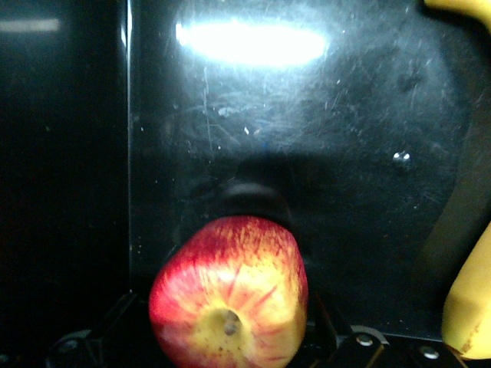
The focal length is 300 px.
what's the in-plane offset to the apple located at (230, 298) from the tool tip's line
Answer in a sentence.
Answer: Relative to where the gripper currently aims, the apple located at (230, 298) lies 4 mm to the right and 24 mm up.
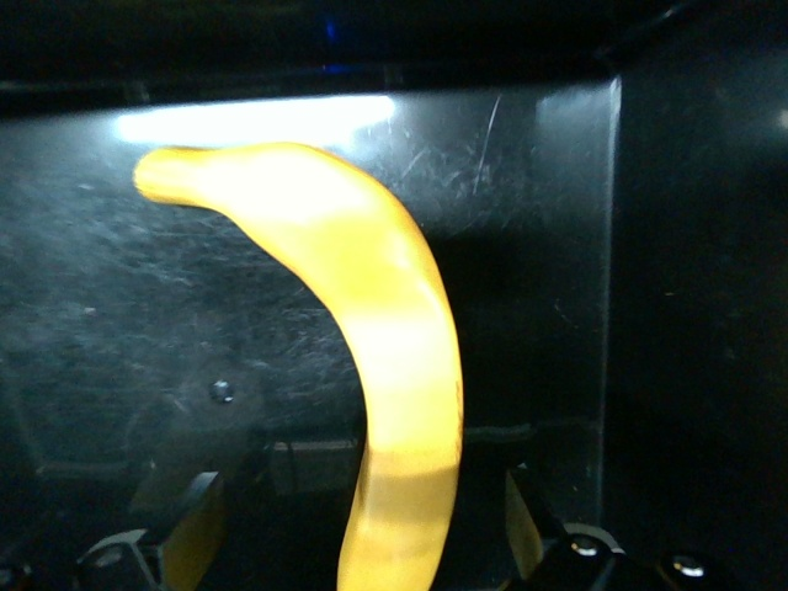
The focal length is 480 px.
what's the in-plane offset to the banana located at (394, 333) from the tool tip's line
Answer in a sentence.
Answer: Relative to where the gripper currently aims, the banana located at (394, 333) lies 9 mm to the right and 54 mm up.
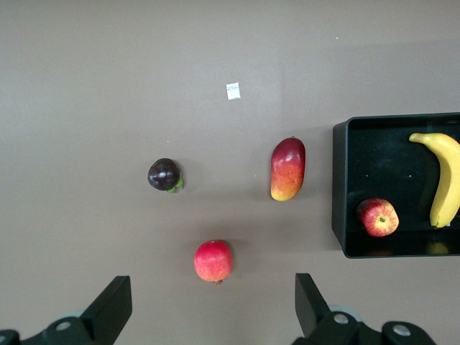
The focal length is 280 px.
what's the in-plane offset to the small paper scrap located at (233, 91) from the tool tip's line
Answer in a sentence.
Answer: Relative to where the gripper currently aims, the small paper scrap located at (233, 91) lies 12 mm to the right and 191 mm up.
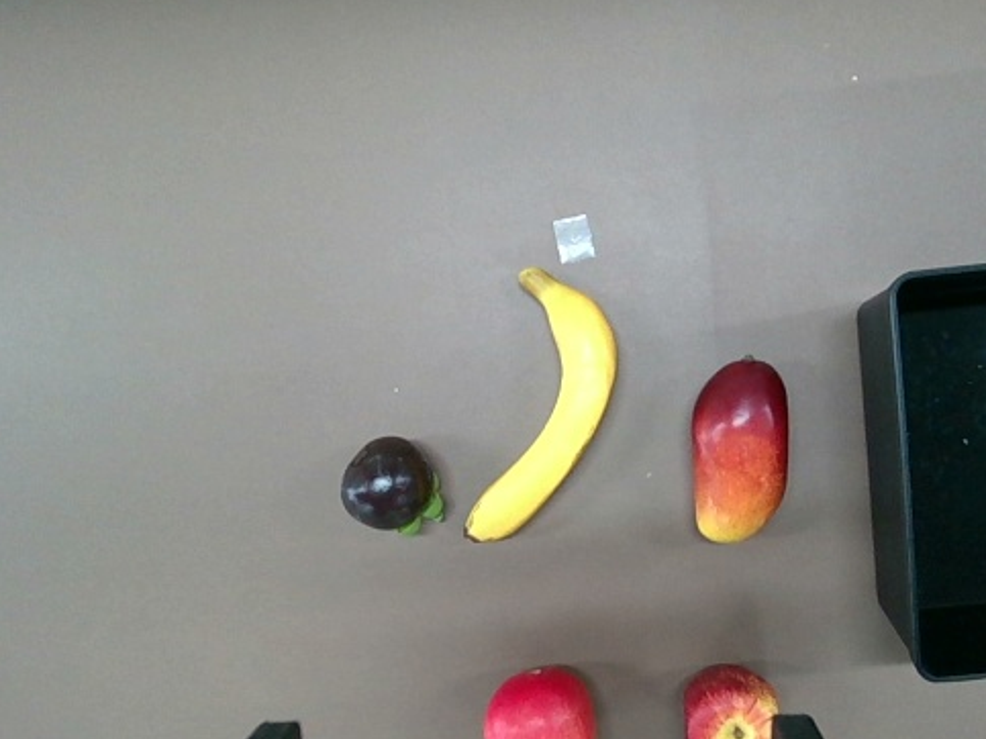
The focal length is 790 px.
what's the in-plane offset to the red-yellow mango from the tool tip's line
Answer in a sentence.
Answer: Relative to where the gripper currently aims, the red-yellow mango lies 104 mm to the right and 25 mm up.
